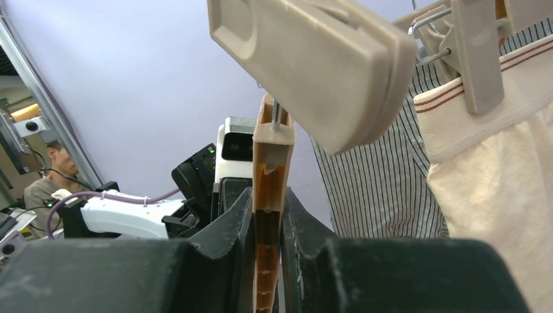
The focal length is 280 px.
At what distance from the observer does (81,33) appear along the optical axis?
666 mm

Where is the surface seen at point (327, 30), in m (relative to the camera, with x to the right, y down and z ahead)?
(0.012, -0.028, 0.060)

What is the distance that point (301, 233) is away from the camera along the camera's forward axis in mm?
84

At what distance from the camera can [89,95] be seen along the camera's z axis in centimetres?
70.7

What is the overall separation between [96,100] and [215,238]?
783 mm

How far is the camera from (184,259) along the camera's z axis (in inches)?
1.49

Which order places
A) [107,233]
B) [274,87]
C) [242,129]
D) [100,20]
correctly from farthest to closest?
[100,20], [107,233], [242,129], [274,87]

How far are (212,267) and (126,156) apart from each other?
2.638 feet

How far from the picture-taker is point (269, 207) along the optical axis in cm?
10.8

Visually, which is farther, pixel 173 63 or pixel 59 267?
pixel 173 63

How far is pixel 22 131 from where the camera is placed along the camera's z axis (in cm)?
65.6

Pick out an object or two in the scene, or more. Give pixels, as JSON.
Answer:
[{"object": "soft beige underwear", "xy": [502, 195]}, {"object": "ribbed tan plastic hanger clip", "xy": [272, 169]}, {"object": "striped underwear", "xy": [378, 189]}]

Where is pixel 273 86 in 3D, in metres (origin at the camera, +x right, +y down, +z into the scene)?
(0.000, -0.020, 0.078)

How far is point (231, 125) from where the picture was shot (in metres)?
0.272

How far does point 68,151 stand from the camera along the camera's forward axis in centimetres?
72.4

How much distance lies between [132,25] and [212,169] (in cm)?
52.8

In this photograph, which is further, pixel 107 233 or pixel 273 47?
pixel 107 233

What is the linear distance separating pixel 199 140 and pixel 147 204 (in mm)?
325
